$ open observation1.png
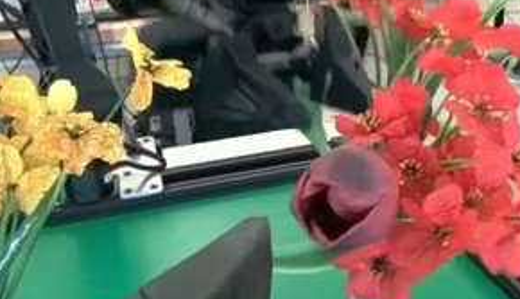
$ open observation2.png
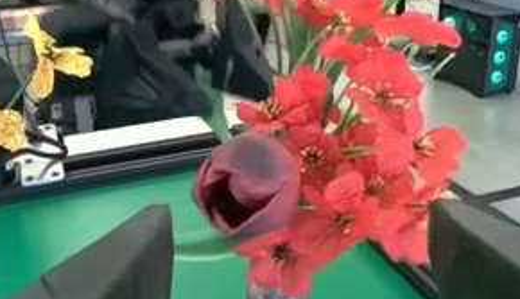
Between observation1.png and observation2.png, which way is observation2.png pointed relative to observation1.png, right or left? right
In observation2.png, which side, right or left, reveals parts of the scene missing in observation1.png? right
